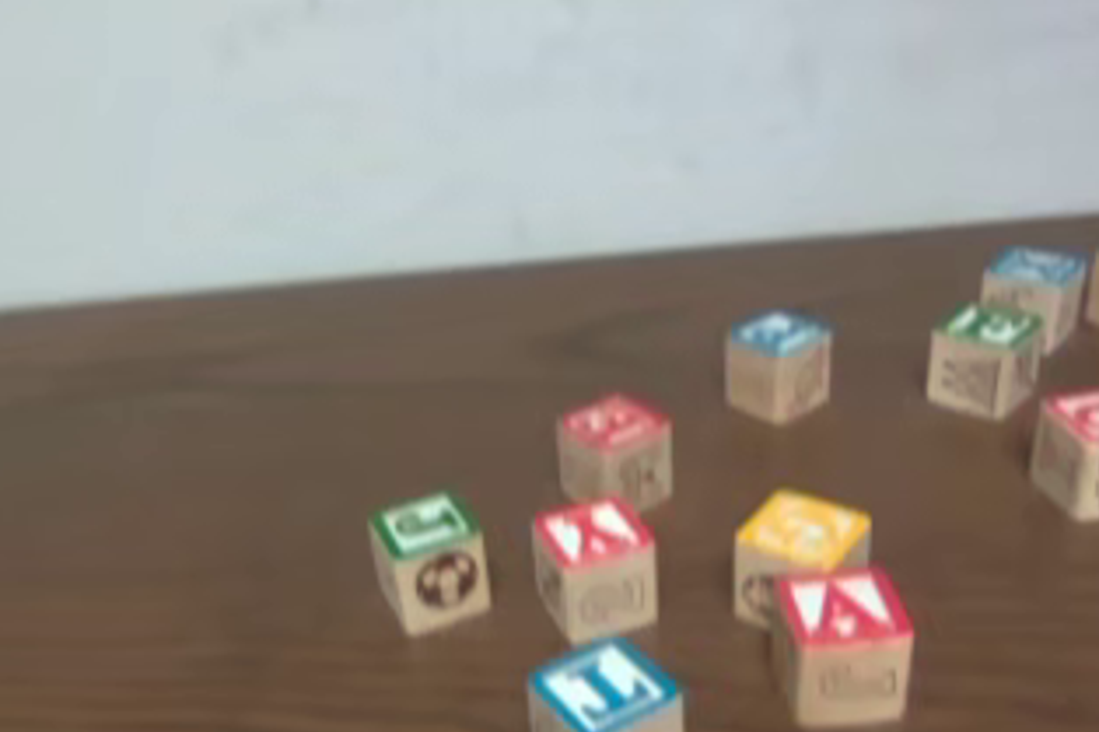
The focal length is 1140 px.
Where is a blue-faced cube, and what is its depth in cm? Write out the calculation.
Location: (782, 344)
Opposite edges: (778, 313), (778, 422)
Size in pixels = 422 - 313 = 109 px
Real size ≈ 4.3 cm
Depth = focal length × real size / size in pixels = 1140 × 4.3 / 109 = 45.0 cm
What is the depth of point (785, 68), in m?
0.543
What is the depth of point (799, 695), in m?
0.305
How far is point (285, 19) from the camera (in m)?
0.563
